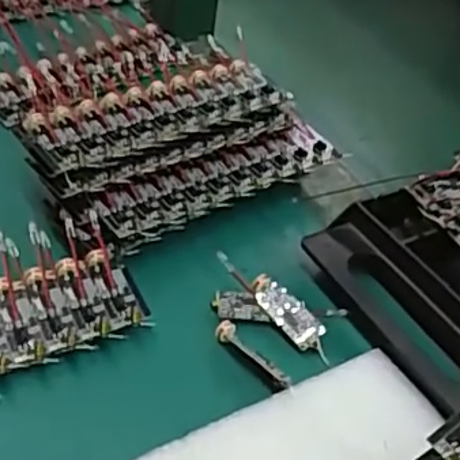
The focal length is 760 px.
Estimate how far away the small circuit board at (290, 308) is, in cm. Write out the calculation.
Endpoints: (255, 279), (317, 343)
Real size ≈ 4.4 cm
Size in the image = sqrt((317 - 255)^2 + (343 - 279)^2) = 89 px
Depth = focal length * real size / size in the image = 760 * 4.4 / 89 = 37.6 cm
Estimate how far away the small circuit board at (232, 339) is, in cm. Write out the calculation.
Endpoints: (218, 323), (285, 388)
Real size ≈ 4.4 cm
Size in the image = sqrt((285 - 218)^2 + (388 - 323)^2) = 93 px
Depth = focal length * real size / size in the image = 760 * 4.4 / 93 = 36.0 cm
